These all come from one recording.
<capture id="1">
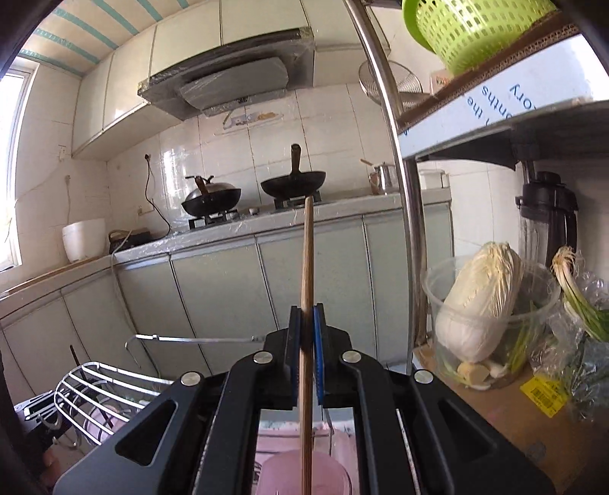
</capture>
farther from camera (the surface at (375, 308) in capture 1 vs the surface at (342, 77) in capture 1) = The surface at (342, 77) in capture 1
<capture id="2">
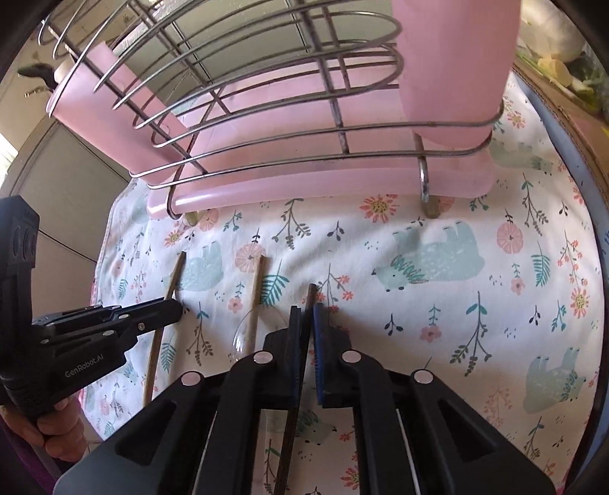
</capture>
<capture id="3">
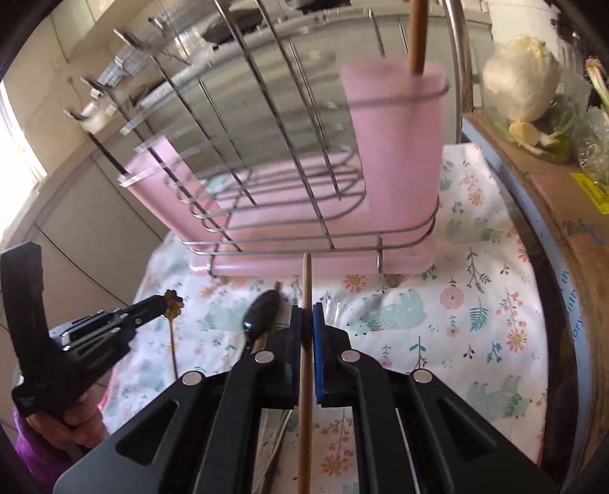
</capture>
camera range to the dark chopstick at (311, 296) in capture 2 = 12.9 centimetres
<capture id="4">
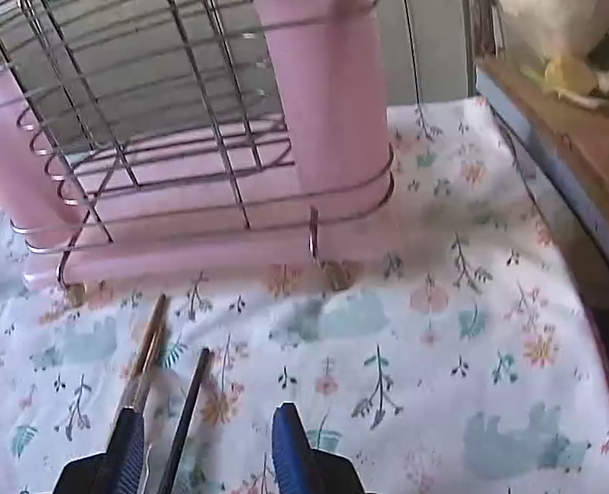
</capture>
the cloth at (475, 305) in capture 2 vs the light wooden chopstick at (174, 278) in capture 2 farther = The light wooden chopstick
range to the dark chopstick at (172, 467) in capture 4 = 20.9 centimetres
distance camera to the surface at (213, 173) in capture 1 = 134.1 centimetres
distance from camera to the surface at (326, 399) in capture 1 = 6.7 centimetres
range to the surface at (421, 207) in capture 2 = 13.3 centimetres
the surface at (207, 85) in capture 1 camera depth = 94.6 centimetres
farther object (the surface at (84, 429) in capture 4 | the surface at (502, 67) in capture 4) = The surface at (502, 67) in capture 4
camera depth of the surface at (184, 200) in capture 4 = 31.4 centimetres
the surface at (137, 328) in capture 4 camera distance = 28.4 centimetres
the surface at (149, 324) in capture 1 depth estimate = 94.3 centimetres
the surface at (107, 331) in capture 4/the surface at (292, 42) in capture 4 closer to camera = The surface at (292, 42) in capture 4
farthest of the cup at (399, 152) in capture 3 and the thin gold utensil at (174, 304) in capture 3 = The thin gold utensil
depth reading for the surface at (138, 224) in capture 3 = 83.4 centimetres
